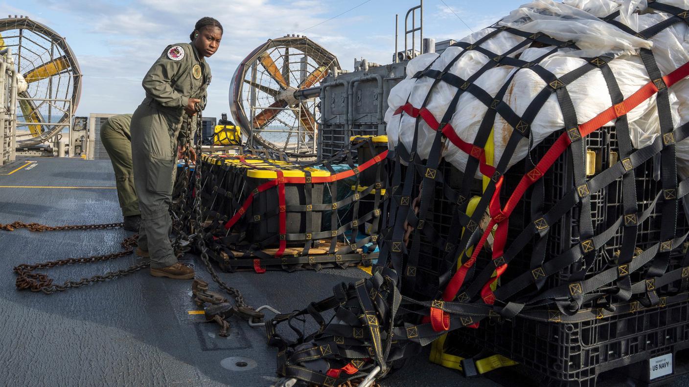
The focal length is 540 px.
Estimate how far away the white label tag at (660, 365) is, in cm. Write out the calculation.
Endpoints: (671, 353), (649, 380)
Physical span ≈ 17.8 cm
Span in pixels = √((671 − 649)² + (380 − 353)²) = 35 px
Depth = focal length × physical span / span in pixels = 540 × 17.8 / 35 = 274.6 cm
